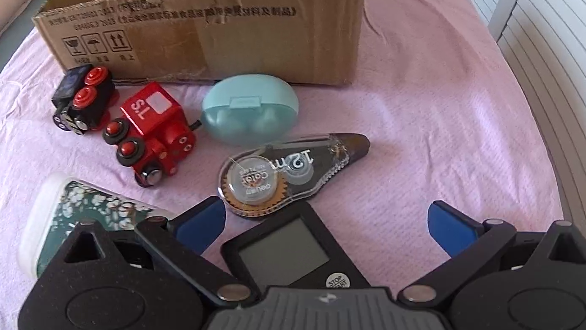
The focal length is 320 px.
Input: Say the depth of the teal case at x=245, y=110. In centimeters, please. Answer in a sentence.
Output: From the viewpoint of this photo, the teal case at x=245, y=110 is 17.2 cm away.
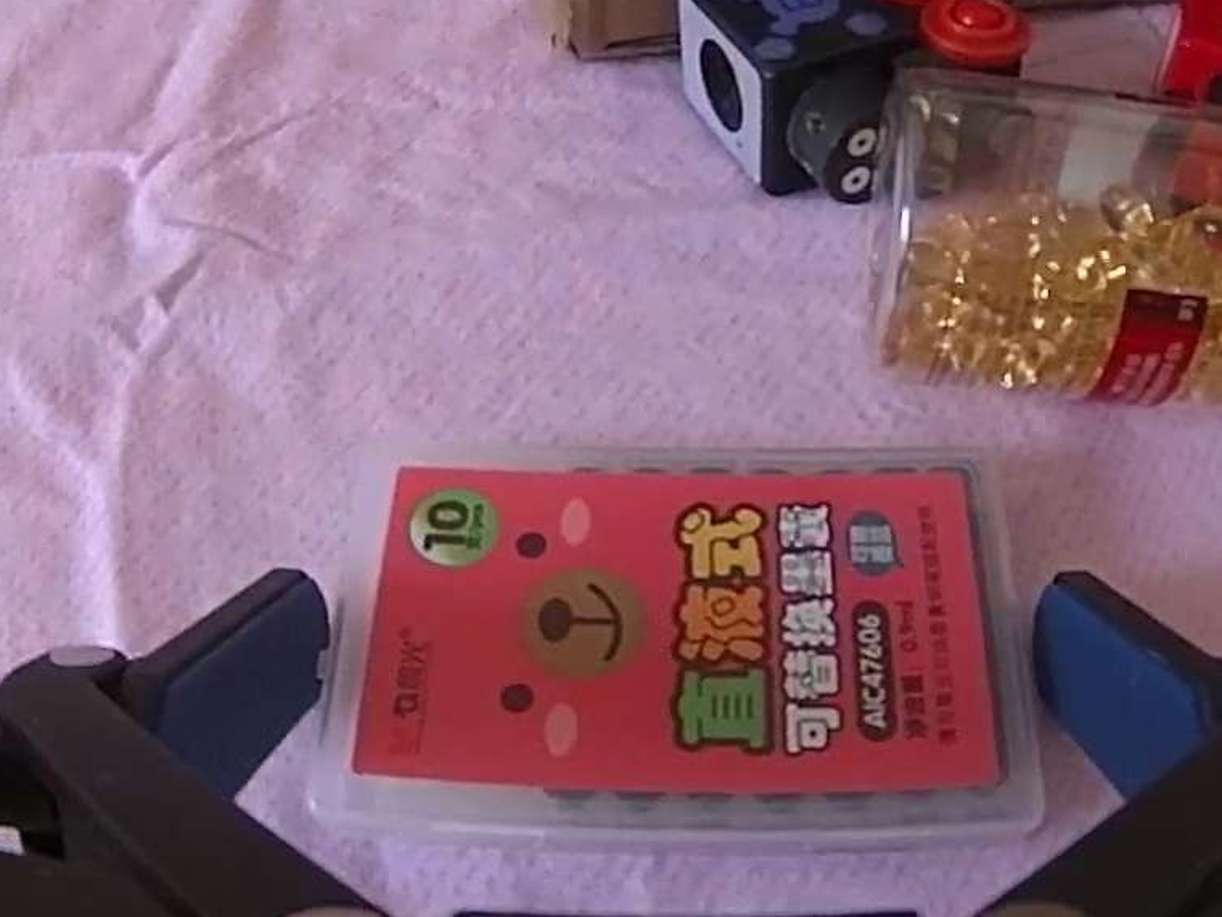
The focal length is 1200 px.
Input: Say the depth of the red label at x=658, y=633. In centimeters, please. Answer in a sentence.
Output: From the viewpoint of this photo, the red label at x=658, y=633 is 14.4 cm away.
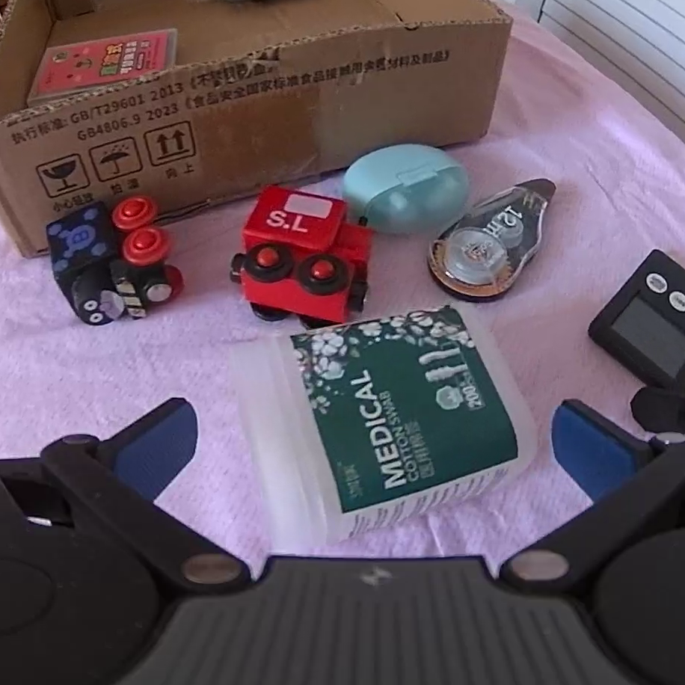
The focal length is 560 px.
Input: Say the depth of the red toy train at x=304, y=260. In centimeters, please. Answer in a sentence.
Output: From the viewpoint of this photo, the red toy train at x=304, y=260 is 20.5 cm away.
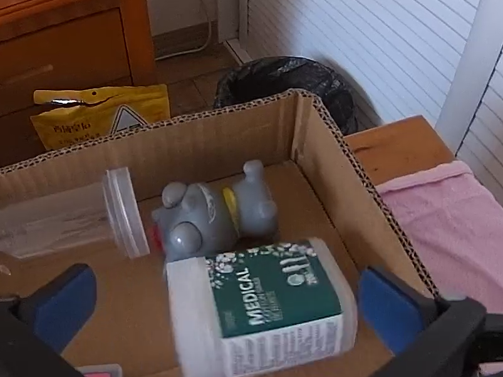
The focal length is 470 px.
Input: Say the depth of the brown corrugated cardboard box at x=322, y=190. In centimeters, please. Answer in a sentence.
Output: From the viewpoint of this photo, the brown corrugated cardboard box at x=322, y=190 is 29.5 cm away.
